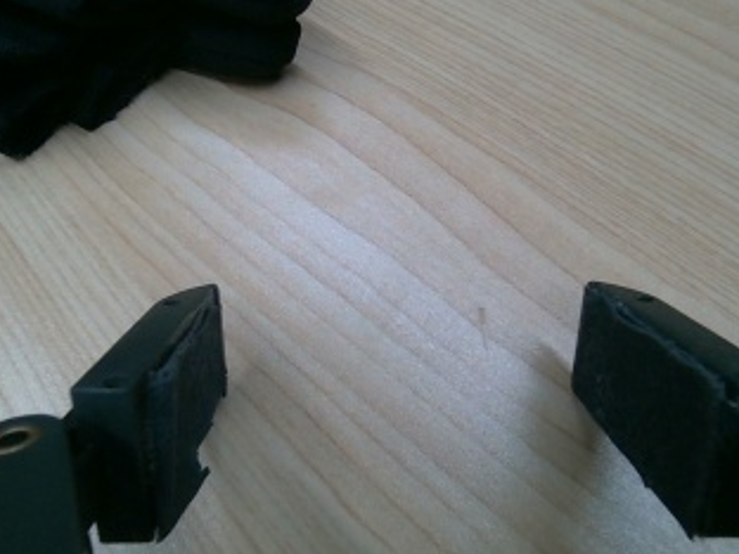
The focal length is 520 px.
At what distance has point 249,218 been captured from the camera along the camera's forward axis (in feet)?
0.408

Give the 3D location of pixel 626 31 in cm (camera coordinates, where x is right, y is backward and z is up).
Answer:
(8.1, -16.5, 7.8)

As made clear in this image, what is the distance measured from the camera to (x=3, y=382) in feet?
0.336

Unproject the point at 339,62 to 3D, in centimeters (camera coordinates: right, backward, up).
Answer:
(-0.9, -15.4, 6.4)

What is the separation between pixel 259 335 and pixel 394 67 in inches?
3.63

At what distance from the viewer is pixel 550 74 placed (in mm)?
153

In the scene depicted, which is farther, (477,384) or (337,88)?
(337,88)

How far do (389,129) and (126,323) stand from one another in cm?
8.3

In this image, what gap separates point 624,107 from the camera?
14.7cm

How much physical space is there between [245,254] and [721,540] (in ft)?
0.336

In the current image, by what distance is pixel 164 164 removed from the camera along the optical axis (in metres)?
0.132

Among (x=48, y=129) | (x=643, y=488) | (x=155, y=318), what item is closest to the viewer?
(x=155, y=318)

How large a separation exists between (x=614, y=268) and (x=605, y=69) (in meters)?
0.071

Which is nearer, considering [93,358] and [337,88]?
[93,358]

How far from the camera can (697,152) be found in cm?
13.9

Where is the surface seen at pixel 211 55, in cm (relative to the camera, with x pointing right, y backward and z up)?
(-4.4, -14.1, 6.1)

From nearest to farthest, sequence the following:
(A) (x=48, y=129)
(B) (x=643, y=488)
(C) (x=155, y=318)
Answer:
(C) (x=155, y=318) < (B) (x=643, y=488) < (A) (x=48, y=129)

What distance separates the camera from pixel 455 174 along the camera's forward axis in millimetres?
133

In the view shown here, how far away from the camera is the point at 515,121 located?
0.470 feet

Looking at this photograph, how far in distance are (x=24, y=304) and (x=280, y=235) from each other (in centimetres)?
5.8

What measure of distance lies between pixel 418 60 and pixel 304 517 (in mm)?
128

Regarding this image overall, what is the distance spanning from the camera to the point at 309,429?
0.100 meters
